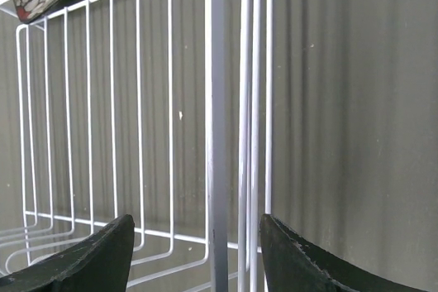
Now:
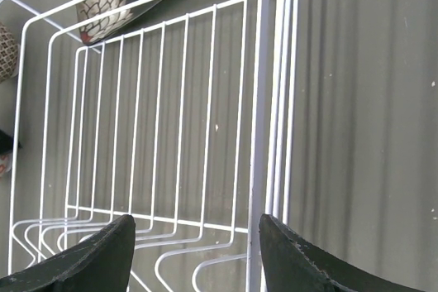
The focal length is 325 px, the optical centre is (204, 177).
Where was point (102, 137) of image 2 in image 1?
[54, 131]
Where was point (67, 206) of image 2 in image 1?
[25, 212]
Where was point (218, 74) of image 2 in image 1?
[180, 51]
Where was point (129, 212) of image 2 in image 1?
[91, 218]
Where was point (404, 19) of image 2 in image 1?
out of view
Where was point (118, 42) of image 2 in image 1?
[62, 17]
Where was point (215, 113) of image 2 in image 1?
[180, 97]
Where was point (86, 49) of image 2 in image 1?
[26, 27]
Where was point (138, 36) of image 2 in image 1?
[83, 8]
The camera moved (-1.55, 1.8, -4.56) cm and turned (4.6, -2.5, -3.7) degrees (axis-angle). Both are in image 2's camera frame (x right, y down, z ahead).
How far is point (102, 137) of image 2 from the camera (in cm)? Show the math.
Same point in image 1: (54, 131)
Lens distortion: small
Without the rotation = (54, 131) rotated by (-4.6, 2.5, 3.7) degrees = (74, 149)
Parallax in x = 74 - 102 = -28 px
Pixels from centre = 74 - 204 = -130 px
Depth = (focal length * move right - pixels from centre * move ahead) / parallax = (325 * (-1.55) - (-130) * (-4.56)) / (-28) = (-503.75 - 592.8) / (-28) = -1096.55 / (-28) = 39.2 cm
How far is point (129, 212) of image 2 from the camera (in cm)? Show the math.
Same point in image 1: (91, 218)
Lens distortion: small
Without the rotation = (91, 218) rotated by (-4.6, 2.5, 3.7) degrees = (102, 237)
Parallax in x = 102 - 129 = -27 px
Pixels from centre = 102 - 204 = -102 px
Depth = (focal length * move right - pixels from centre * move ahead) / parallax = (325 * (-1.55) - (-102) * (-4.56)) / (-27) = (-503.75 - 465.12) / (-27) = -968.87 / (-27) = 35.9 cm
